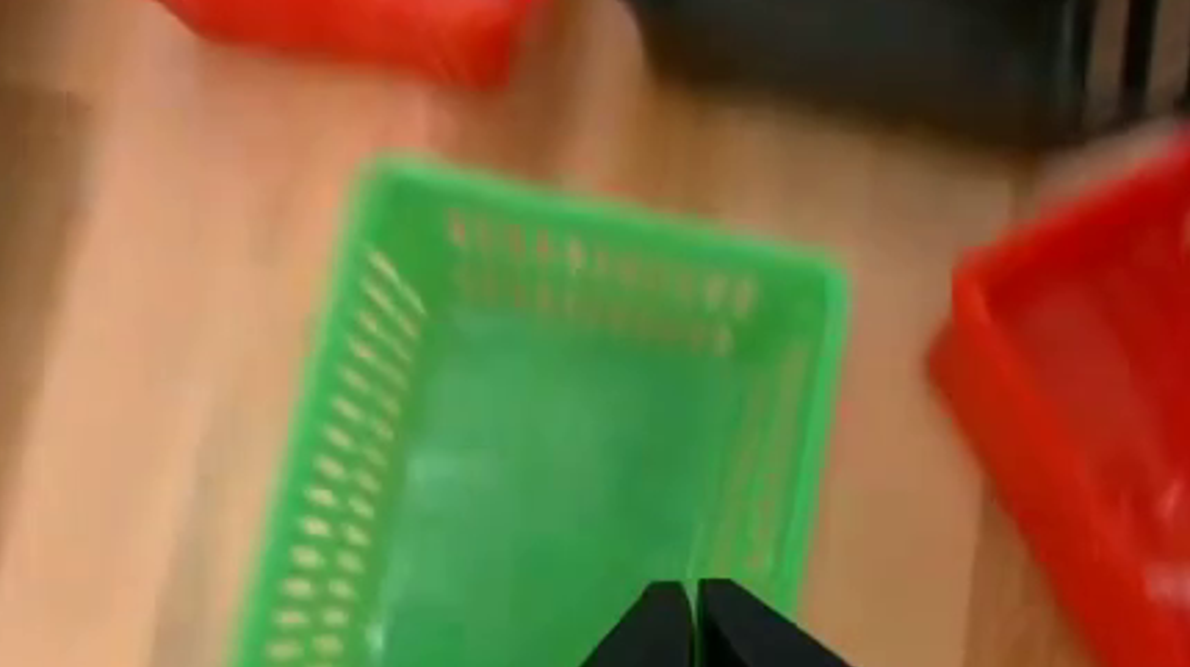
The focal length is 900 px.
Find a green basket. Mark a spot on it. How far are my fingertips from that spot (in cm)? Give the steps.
Where the fingertips would meet: at (690, 622), depth ~ 11.0 cm
Green basket: at (541, 485), depth ~ 24.8 cm
Forward = object depth - fingertip depth = 24.8 - 11.0 = 13.8 cm
Right of the fingertips ~ -2.8 cm
Down from the fingertips ~ -1.3 cm
Total distance = sqrt(forward**2 + right**2 + down**2) = sqrt(13.8**2 + (-2.8)**2 + (-1.3)**2) = 14.1 cm
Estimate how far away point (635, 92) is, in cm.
26.3
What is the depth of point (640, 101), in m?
0.26
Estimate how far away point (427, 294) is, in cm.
24.1
